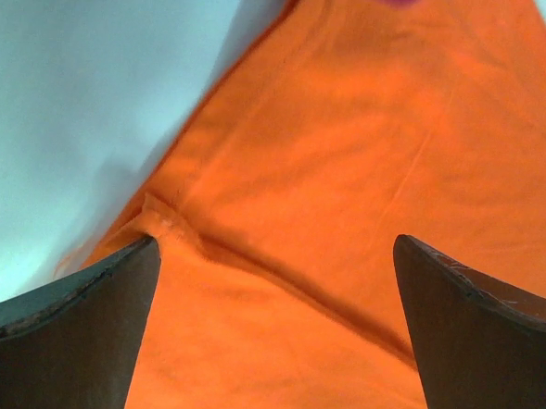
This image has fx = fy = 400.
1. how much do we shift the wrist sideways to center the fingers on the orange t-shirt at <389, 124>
0.054 m to the right.
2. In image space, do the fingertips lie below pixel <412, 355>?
No.
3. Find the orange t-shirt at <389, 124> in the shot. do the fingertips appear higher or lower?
Lower.
